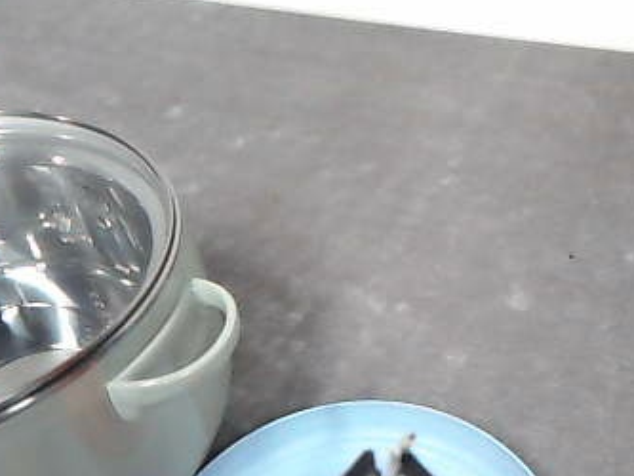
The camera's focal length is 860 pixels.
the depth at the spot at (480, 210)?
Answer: about 613 millimeters
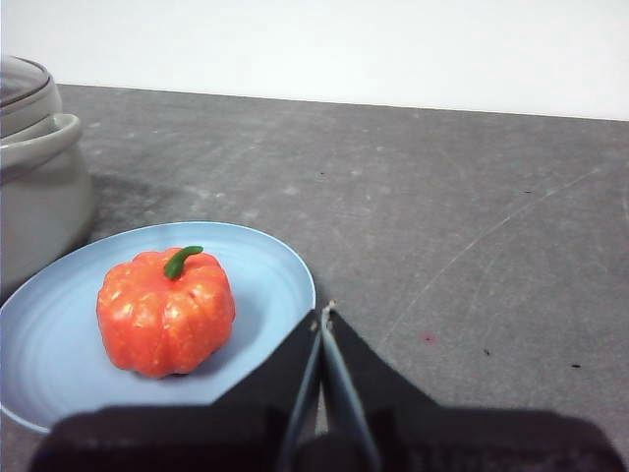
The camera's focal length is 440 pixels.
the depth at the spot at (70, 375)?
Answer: about 266 millimeters
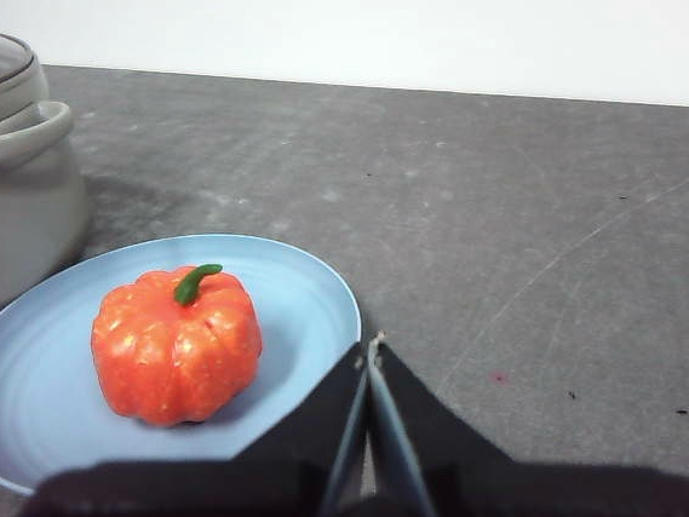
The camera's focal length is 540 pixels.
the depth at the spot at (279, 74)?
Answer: about 783 millimeters
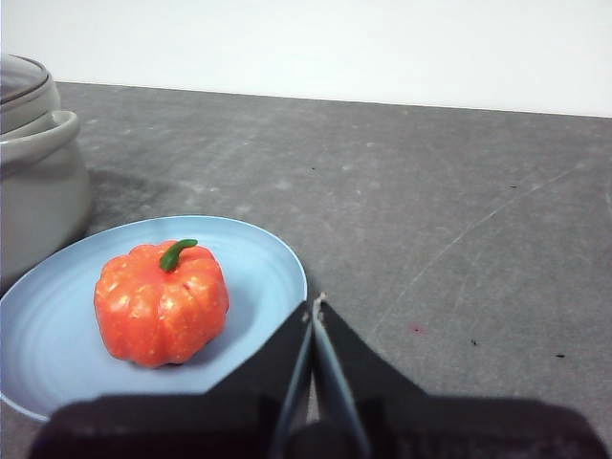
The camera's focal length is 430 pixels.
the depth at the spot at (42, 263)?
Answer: about 313 millimeters
